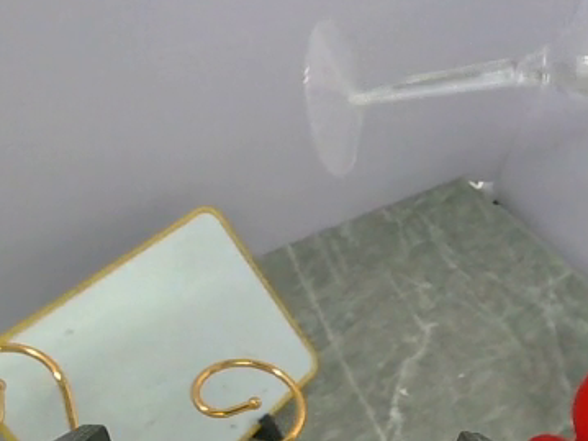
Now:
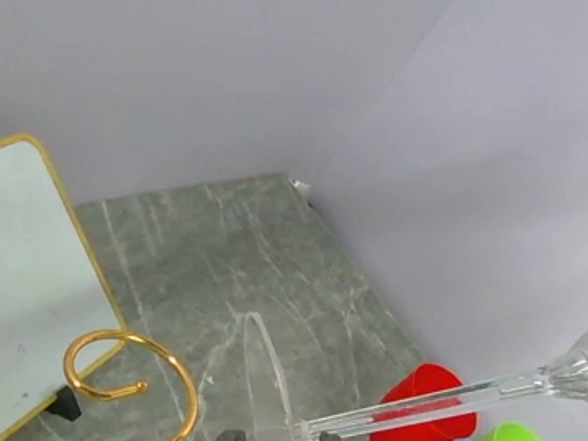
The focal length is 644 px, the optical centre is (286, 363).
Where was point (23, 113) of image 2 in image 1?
[202, 190]
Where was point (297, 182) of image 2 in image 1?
[479, 183]
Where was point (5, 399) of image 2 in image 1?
[217, 431]
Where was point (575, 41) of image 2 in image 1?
out of view
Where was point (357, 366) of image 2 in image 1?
[564, 357]
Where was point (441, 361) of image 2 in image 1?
out of view
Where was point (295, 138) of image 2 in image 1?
[464, 141]
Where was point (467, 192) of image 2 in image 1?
out of view
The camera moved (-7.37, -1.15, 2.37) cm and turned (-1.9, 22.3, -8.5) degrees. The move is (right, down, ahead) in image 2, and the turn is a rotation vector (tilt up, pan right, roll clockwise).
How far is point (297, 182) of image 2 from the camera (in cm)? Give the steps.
In image 1: (479, 183)
Lens distortion: small
Corrected for the turn = (479, 183) rotated by (1.9, -22.3, 8.5) degrees = (249, 179)
Disparity in x = 249 − 297 = -48 px
Pixels from centre = 249 − 286 = -37 px
Depth = (focal length × move right − pixels from centre × move ahead) / disparity = (644 × (-7.37) − (-37) × 2.37) / (-48) = (-4746.28 − (-87.69)) / (-48) = -4658.59 / (-48) = 97.1 cm
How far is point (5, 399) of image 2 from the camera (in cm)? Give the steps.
In image 1: (217, 431)
Lens distortion: small
Corrected for the turn = (217, 431) rotated by (1.9, -22.3, 8.5) degrees = (-70, 384)
Disparity in x = -70 − 5 = -75 px
Pixels from centre = -70 − 286 = -356 px
Depth = (focal length × move right − pixels from centre × move ahead) / disparity = (644 × (-7.37) − (-356) × 2.37) / (-75) = (-4746.28 − (-843.72)) / (-75) = -3902.56 / (-75) = 52.0 cm
